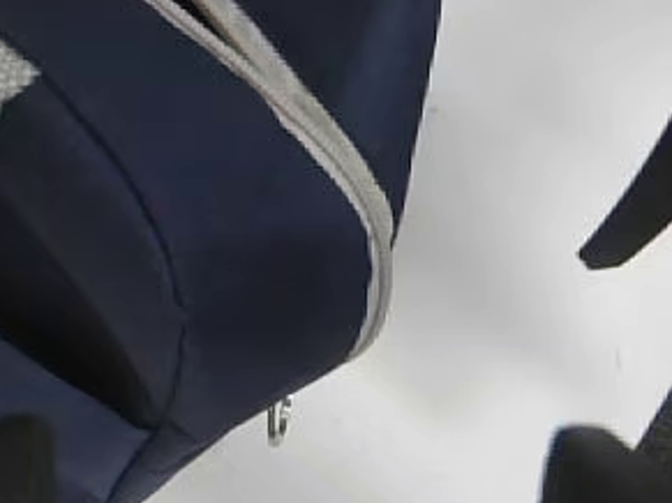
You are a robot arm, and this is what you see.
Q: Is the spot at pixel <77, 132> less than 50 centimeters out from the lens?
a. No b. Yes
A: b. Yes
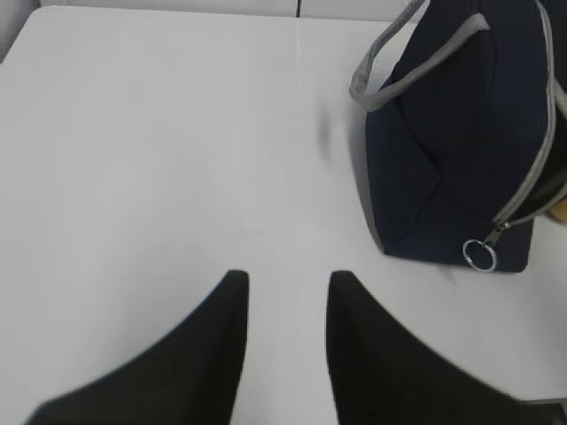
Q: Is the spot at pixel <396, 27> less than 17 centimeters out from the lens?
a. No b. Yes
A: a. No
